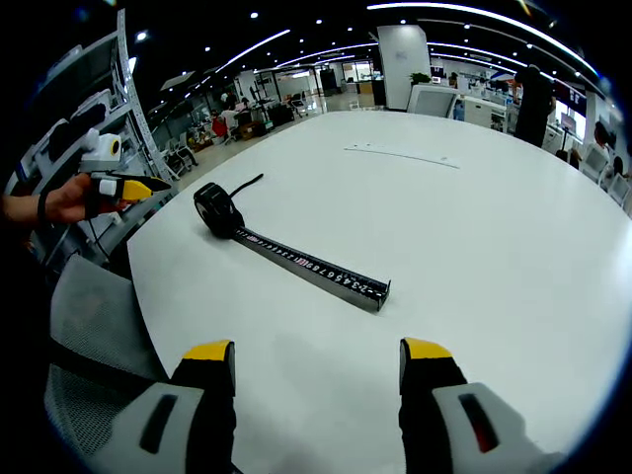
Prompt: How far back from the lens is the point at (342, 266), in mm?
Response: 235

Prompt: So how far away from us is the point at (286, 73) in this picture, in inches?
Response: 180.1

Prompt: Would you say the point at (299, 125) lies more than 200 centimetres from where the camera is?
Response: No.

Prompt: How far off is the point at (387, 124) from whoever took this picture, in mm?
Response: 639

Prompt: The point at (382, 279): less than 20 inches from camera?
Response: Yes.

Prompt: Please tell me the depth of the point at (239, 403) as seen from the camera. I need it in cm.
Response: 13.9

